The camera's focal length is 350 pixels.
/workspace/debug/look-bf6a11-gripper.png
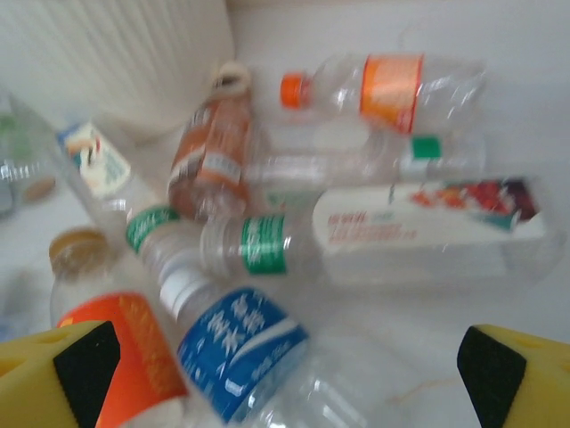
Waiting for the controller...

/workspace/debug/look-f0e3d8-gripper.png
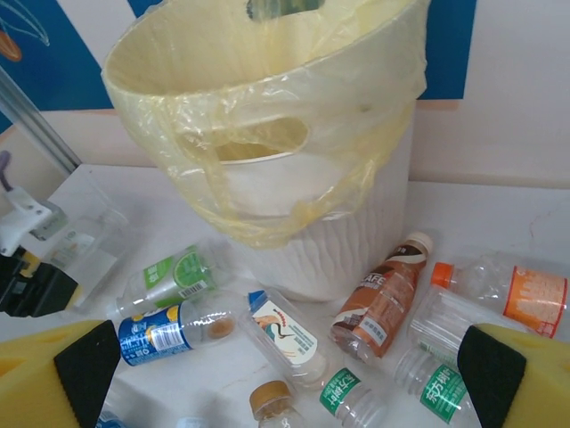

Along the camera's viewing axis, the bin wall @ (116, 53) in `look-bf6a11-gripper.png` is 0.244 m out.
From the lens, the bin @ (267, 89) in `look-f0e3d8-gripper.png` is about 0.194 m away.
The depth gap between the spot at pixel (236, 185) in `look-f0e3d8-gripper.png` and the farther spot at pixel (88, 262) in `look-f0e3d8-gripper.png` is 0.323 m.
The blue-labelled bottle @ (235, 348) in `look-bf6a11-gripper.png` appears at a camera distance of 0.178 m.
